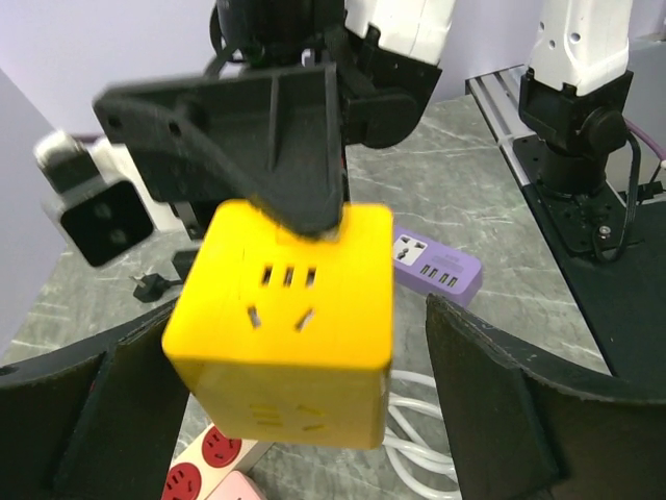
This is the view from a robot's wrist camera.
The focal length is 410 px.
> Teleop here, how wide is the yellow plug so I can set the jaws in centimetres?
roughly 5.9 centimeters
> Looking at this photo, what's the depth of the yellow plug in centimetres?
roughly 10.4 centimeters
